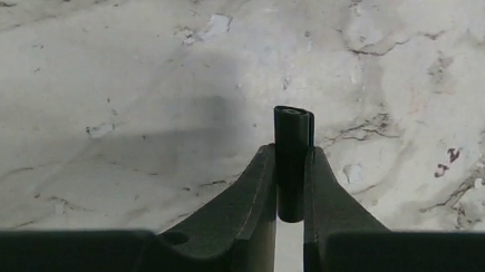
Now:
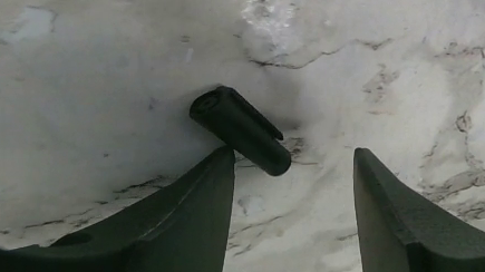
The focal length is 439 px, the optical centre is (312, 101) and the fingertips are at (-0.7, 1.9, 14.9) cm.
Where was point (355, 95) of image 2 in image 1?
[422, 77]
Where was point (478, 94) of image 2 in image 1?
out of view
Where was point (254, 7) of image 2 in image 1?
[350, 9]
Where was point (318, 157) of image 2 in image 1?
[399, 131]
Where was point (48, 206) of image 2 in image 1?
[216, 168]
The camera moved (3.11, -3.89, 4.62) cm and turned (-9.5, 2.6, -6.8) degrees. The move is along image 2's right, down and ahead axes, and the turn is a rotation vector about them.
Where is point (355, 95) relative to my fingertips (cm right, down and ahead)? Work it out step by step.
Match in image 1: (422, 77)
Lens distortion: small
With the camera's turn undone = (422, 77) rotated by (9.5, -2.6, 6.8) degrees = (410, 16)
Parallax in y = 16 - 95 = -79 px
Pixels from centre = 16 - 101 = -85 px
Depth = (focal length · move down - pixels from centre · move ahead) / parallax = (439 · (-3.89) - (-85) · 4.62) / (-79) = (-1707.71 - (-392.7)) / (-79) = -1315.01 / (-79) = 16.6 cm
Right of the camera = (x - centre x) · depth / focal length = (355 - 312) · 16.6 / 439 = 1.6 cm
Down from the camera = (y - centre y) · depth / focal length = (95 - 101) · 16.6 / 439 = -0.2 cm
From the fingertips = (right, down, depth) - fingertips = (1.6, -0.2, 16.6) - (-0.7, 1.9, 14.9) = (2.3, -2.1, 1.7) cm
Would the fingertips close on that exact spot? no
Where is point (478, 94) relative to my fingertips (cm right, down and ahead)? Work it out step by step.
Match in image 1: out of view, so can't triangulate
Depth by eye ≈ 20.3 cm
Right of the camera = (x - centre x) · depth / focal length = (478 - 312) · 20.3 / 439 = 7.7 cm
Down from the camera = (y - centre y) · depth / focal length = (94 - 101) · 20.3 / 439 = -0.3 cm
From the fingertips = (right, down, depth) - fingertips = (7.7, -0.3, 20.3) - (-0.7, 1.9, 14.9) = (8.4, -2.2, 5.4) cm
Would the fingertips close on that exact spot? no
